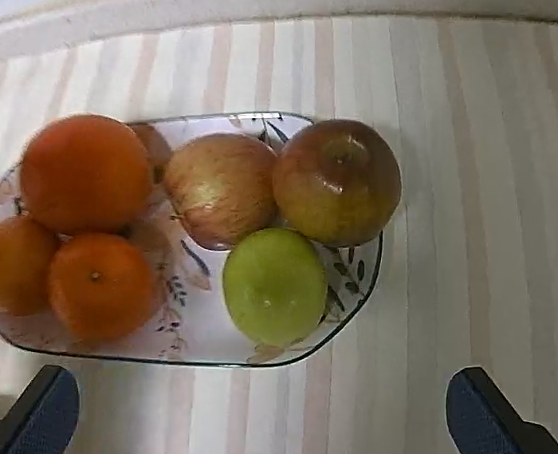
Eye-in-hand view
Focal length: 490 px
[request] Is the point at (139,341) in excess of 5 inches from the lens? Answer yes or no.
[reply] Yes
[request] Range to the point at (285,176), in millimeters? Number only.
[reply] 245
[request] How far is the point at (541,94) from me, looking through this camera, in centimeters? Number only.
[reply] 32.2
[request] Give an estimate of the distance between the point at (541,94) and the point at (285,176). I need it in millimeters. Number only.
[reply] 221
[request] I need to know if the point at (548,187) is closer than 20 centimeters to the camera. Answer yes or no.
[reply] No
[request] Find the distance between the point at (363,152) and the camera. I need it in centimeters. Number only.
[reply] 23.2
